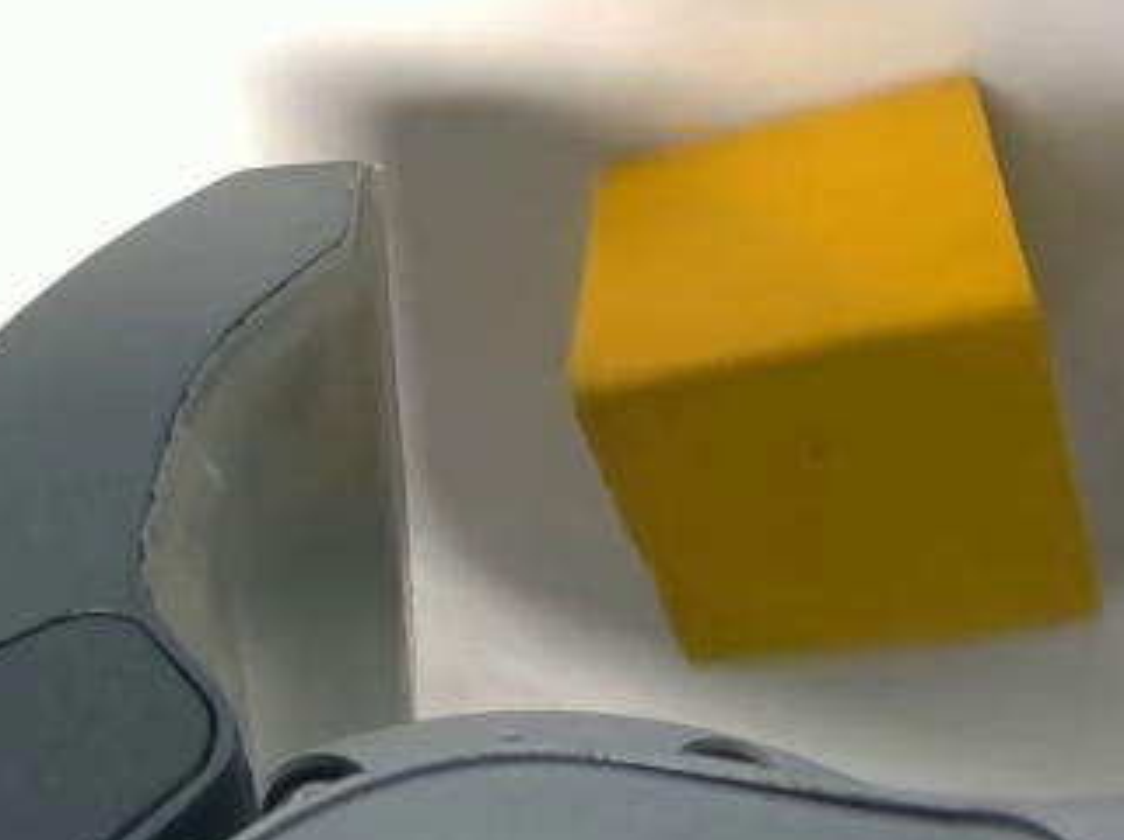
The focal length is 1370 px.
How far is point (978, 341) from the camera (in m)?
0.109
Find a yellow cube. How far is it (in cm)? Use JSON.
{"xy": [915, 519], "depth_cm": 11.9}
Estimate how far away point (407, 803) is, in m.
0.060
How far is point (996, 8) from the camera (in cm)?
13.6
